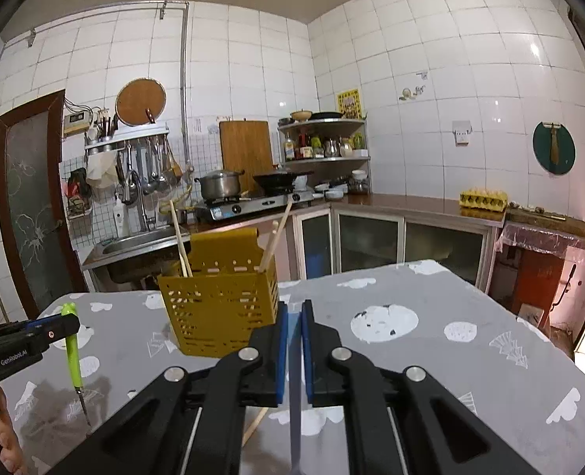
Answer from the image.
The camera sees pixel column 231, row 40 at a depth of 149.9 cm.
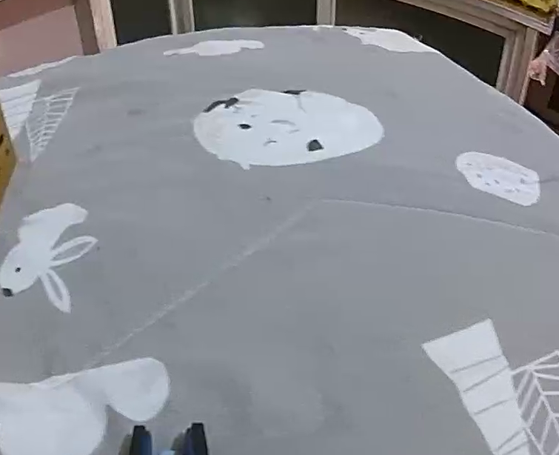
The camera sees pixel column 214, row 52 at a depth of 34.3 cm.
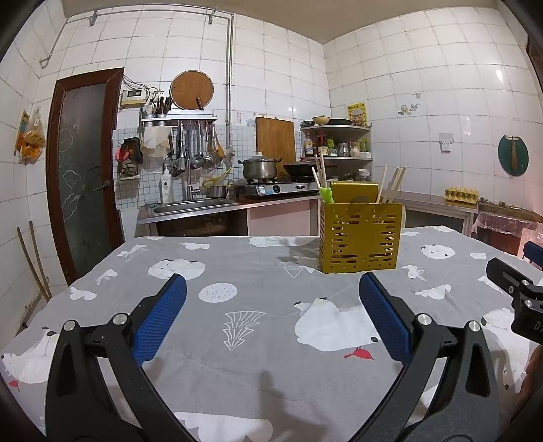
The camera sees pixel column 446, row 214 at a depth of 98.2 cm.
